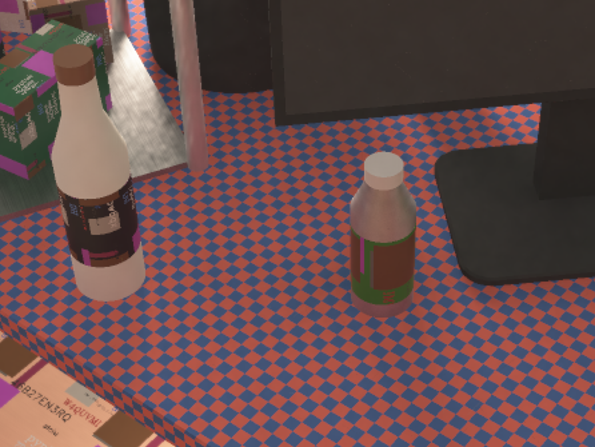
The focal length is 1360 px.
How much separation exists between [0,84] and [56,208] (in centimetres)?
12.2

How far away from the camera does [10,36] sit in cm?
142.8

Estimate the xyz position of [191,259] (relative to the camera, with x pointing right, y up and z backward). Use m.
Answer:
(-0.091, -0.031, -1.171)

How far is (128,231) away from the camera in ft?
3.611

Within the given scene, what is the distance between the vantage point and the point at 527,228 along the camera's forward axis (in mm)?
1172

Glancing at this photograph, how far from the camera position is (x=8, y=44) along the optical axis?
1.417m

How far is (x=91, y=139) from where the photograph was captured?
103.3 cm

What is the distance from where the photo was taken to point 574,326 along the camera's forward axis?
110.2 centimetres

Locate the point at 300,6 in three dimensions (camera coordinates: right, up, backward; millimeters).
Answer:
(3, 164, -1024)

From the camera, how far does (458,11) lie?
1042mm

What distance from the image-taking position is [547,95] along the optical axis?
1.107m

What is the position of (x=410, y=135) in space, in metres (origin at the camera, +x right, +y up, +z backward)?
(0.106, 0.083, -1.285)

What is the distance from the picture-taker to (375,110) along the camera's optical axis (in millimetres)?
1100
